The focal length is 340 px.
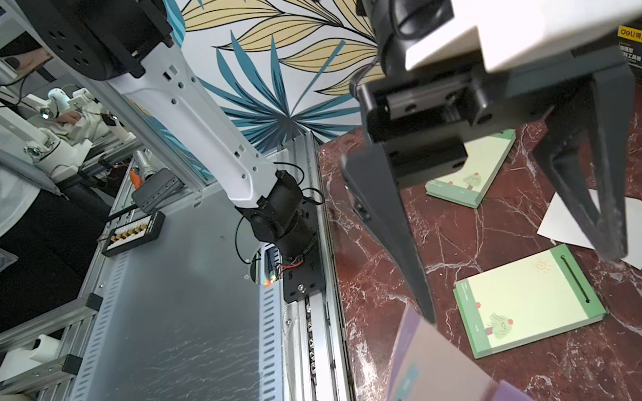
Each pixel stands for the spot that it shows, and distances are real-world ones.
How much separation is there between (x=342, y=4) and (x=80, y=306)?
773 millimetres

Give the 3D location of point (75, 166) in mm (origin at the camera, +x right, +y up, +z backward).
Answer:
(-783, 94, -1305)

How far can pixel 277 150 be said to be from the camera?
2.832 feet

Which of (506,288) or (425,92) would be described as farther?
(506,288)

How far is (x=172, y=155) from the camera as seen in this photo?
2.831 ft

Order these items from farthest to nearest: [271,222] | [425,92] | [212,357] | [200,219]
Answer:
[200,219], [212,357], [271,222], [425,92]

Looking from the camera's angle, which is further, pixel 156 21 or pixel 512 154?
pixel 512 154

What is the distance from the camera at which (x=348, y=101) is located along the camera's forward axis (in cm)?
80.0

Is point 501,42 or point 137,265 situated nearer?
point 501,42

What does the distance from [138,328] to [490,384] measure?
0.729 meters

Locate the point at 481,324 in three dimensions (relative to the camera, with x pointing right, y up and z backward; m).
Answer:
(0.193, -0.139, -0.379)

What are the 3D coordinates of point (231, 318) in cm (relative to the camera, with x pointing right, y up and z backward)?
(-14.5, -18.7, -60.1)

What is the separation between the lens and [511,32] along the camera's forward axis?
8.7cm

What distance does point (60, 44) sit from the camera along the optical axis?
0.360 meters

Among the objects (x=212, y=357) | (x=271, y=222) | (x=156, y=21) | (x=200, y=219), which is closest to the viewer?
(x=156, y=21)

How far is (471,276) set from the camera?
0.436 metres

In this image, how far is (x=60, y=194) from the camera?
1.281 m

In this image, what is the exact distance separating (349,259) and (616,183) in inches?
17.43

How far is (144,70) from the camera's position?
38.3 centimetres

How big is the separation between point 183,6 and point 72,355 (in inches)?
24.58

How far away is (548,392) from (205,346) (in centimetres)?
50.6

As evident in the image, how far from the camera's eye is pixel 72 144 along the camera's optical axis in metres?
1.363

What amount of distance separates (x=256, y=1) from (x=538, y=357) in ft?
2.268
